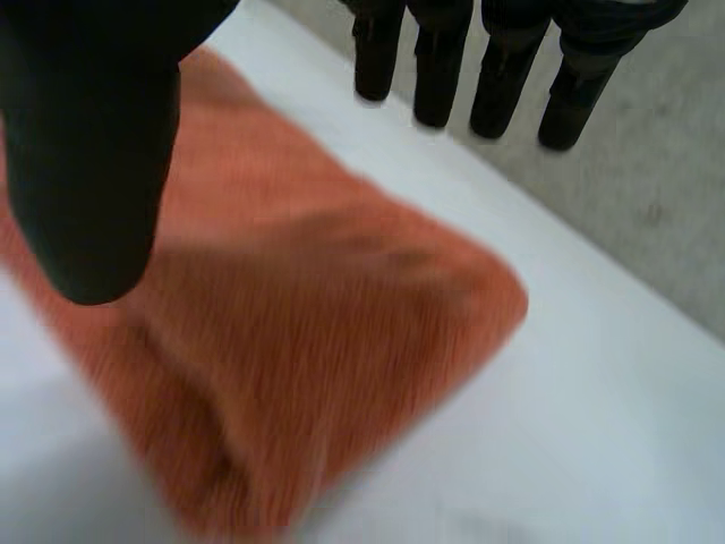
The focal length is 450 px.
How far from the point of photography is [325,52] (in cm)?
70.6

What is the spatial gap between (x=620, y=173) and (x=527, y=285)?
30.7cm

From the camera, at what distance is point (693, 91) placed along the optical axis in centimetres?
49.7

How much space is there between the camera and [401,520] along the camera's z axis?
0.491 feet

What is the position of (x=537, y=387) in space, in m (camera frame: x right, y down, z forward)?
(0.101, 0.067, 0.250)

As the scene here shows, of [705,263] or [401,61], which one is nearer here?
[705,263]

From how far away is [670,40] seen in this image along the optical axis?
0.50m

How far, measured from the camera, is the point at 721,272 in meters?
0.52

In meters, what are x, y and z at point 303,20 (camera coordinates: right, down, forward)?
(-0.099, -0.439, 0.786)

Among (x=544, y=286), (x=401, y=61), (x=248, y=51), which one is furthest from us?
(x=401, y=61)

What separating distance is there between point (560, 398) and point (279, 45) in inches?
21.13

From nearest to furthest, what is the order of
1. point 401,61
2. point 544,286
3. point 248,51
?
1. point 544,286
2. point 248,51
3. point 401,61

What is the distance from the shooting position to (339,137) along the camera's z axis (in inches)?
16.10

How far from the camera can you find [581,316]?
0.36m

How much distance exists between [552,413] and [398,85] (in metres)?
0.59

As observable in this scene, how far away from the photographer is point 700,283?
20.80 inches

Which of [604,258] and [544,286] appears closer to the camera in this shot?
[544,286]

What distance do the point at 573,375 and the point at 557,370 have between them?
1.4cm

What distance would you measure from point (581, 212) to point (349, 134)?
347 millimetres

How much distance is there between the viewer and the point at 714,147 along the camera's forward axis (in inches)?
19.53

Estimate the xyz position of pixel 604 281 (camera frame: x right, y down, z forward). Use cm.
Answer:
(26.3, 1.4, 47.5)

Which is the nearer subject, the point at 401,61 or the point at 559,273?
the point at 559,273

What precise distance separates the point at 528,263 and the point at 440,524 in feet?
0.93
